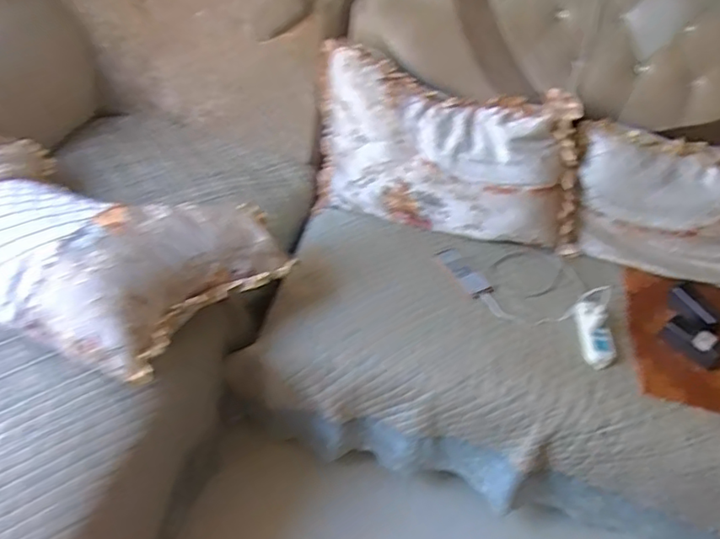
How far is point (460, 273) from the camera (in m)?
1.439
